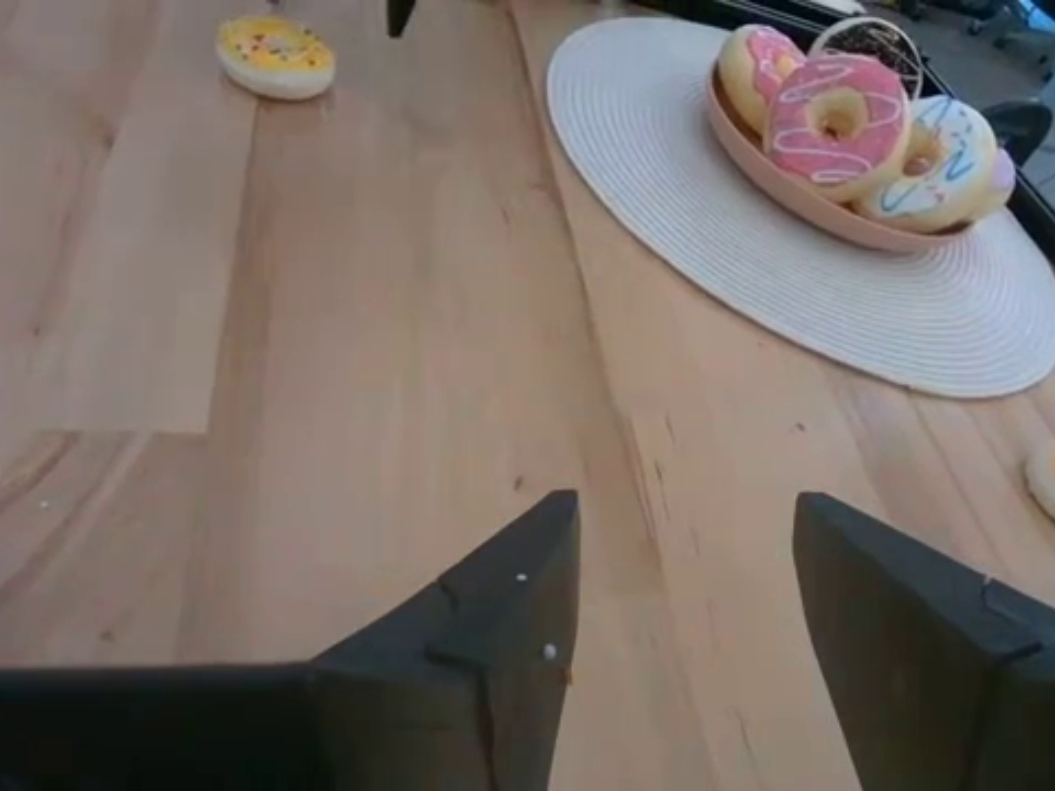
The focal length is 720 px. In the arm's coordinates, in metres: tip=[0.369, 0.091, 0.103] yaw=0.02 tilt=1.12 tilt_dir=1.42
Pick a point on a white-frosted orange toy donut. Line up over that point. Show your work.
White-frosted orange toy donut: at (759, 56)
Where the gripper would land: (526, 746)
Error right in the image: about 0.092 m
Error up in the image: about 0.383 m
Image right, in the arm's axes = (cos(yaw), sin(yaw)) = (cos(0.02), sin(0.02)) = (1.000, 0.020)
Image up, in the arm's axes = (-sin(yaw), cos(yaw)) = (-0.020, 1.000)
Move = error right * image right + error up * image up = 0.092 * (1.000, 0.020) + 0.383 * (-0.020, 1.000) = (0.084, 0.385) m
Target = tip + move = (0.369, 0.091) + (0.084, 0.385) = (0.453, 0.476) m
Distance to move = sqrt(0.084^2 + 0.385^2) = 0.394 m
Lined up to begin with (within 0.02 m)? 0.394 >= 0.02, so no
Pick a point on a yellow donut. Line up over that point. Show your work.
Yellow donut: at (275, 58)
Where the gripper would land: (526, 746)
Error right in the image: about -0.146 m
Error up in the image: about 0.265 m
Image right, in the arm's axes = (cos(yaw), sin(yaw)) = (cos(0.02), sin(0.02)) = (1.000, 0.020)
Image up, in the arm's axes = (-sin(yaw), cos(yaw)) = (-0.020, 1.000)
Move = error right * image right + error up * image up = -0.146 * (1.000, 0.020) + 0.265 * (-0.020, 1.000) = (-0.151, 0.262) m
Target = tip + move = (0.369, 0.091) + (-0.151, 0.262) = (0.218, 0.353) m
Distance to move = sqrt((-0.151)^2 + 0.262^2) = 0.302 m
Lined up to begin with (within 0.02 m)? 0.302 >= 0.02, so no
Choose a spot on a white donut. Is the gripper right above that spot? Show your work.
White donut: at (930, 198)
Where the gripper would land: (526, 746)
Error right in the image: about 0.191 m
Error up in the image: about 0.294 m
Image right, in the arm's axes = (cos(yaw), sin(yaw)) = (cos(0.02), sin(0.02)) = (1.000, 0.020)
Image up, in the arm's axes = (-sin(yaw), cos(yaw)) = (-0.020, 1.000)
Move = error right * image right + error up * image up = 0.191 * (1.000, 0.020) + 0.294 * (-0.020, 1.000) = (0.185, 0.298) m
Target = tip + move = (0.369, 0.091) + (0.185, 0.298) = (0.554, 0.389) m
Distance to move = sqrt(0.185^2 + 0.298^2) = 0.351 m
Lined up (within 0.02 m)? 0.351 >= 0.02, so no
